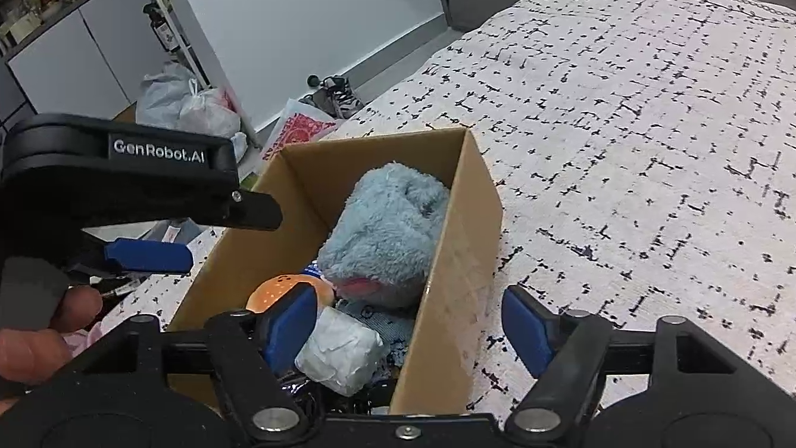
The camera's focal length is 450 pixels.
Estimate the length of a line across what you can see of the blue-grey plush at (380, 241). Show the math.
Physical size ≈ 8.5 cm
Edges: (361, 300), (406, 166)
Size in the image = √((406 - 361)² + (300 - 166)²) = 141 px
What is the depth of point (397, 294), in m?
0.245
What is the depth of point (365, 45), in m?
1.579
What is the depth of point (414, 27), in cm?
169.2
